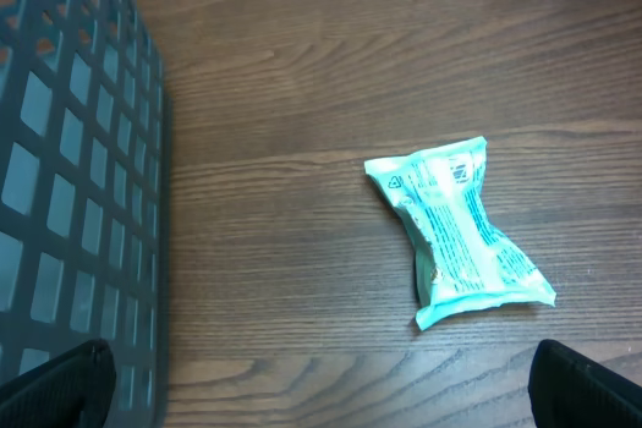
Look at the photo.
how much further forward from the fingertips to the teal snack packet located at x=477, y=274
approximately 12.7 cm

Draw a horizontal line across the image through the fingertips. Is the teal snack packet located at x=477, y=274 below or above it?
above

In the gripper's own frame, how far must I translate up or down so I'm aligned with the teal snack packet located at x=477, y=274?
6.0 cm down

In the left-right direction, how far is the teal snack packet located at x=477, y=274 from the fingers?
9.7 cm to the right

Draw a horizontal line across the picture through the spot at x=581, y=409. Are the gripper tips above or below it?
above

